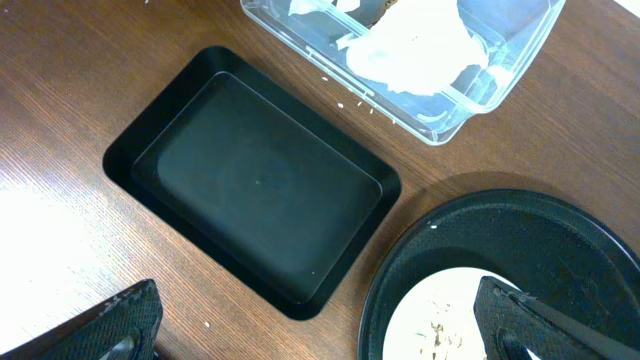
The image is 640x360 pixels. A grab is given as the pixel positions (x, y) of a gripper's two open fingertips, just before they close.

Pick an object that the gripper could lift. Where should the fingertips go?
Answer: [[175, 258], [204, 218]]

